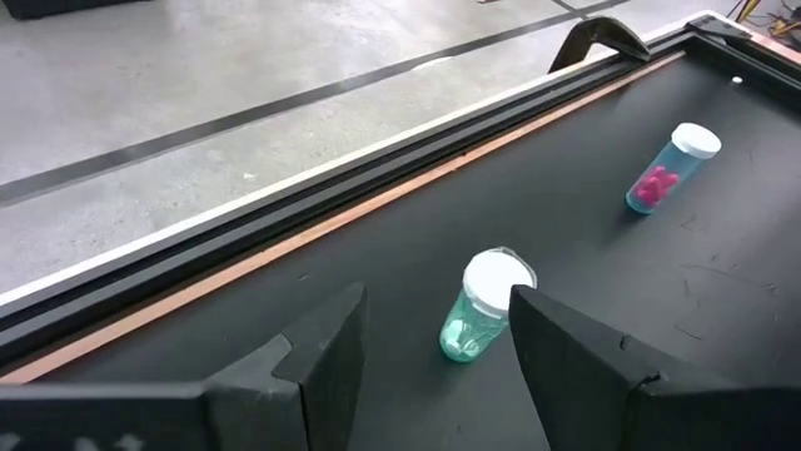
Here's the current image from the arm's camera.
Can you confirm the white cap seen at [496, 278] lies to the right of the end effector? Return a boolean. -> True
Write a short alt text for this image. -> Robot gripper over a dark table with two white-capped translucent bottles.
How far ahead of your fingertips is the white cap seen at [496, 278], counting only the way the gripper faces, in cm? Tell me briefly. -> 4.6 cm from the fingertips.
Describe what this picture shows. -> A black gripper reaches toward a green translucent bottle with a white cap on a dark tabletop, with a blue translucent bottle holding pink pieces standing farther back near the table's edge.
